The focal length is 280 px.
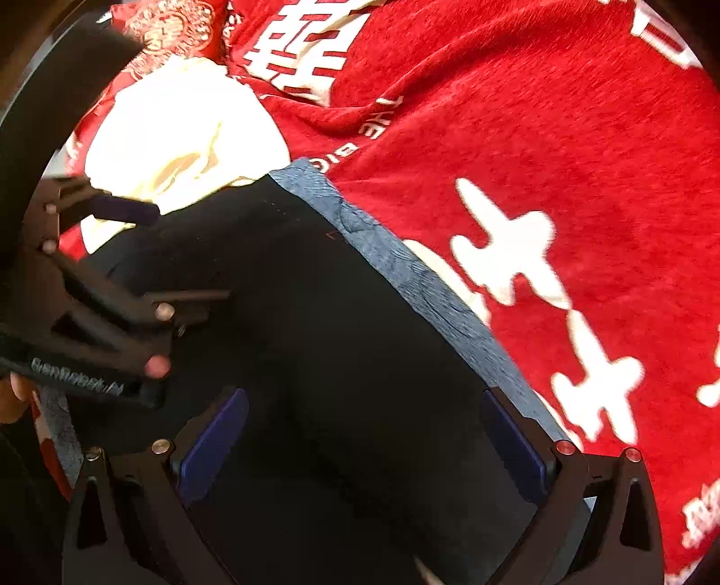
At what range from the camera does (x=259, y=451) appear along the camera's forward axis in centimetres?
14.3

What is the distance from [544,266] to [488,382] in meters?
0.128

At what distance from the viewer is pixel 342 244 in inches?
9.15

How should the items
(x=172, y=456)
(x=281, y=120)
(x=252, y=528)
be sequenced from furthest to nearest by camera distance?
(x=281, y=120)
(x=252, y=528)
(x=172, y=456)

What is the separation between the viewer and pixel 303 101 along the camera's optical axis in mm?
399

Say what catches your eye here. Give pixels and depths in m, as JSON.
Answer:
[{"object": "blue waistband", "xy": [422, 288], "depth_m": 0.226}, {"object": "pants", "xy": [315, 324], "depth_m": 0.190}]

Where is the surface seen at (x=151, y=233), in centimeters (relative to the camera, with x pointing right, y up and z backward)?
(-19.1, 6.7, -19.6)

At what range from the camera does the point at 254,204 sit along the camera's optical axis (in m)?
0.242

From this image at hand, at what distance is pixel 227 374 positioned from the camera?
0.163 meters

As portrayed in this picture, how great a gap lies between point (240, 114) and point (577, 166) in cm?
44.5

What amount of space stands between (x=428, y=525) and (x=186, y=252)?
0.878ft

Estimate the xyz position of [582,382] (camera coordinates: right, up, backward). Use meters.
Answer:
(0.230, -0.078, -0.218)

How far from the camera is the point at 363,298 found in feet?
0.685

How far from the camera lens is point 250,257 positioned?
206 mm

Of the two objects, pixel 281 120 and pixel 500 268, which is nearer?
pixel 500 268

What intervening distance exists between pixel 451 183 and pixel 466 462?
266 mm

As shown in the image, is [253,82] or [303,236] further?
[253,82]

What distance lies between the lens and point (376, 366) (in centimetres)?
18.3
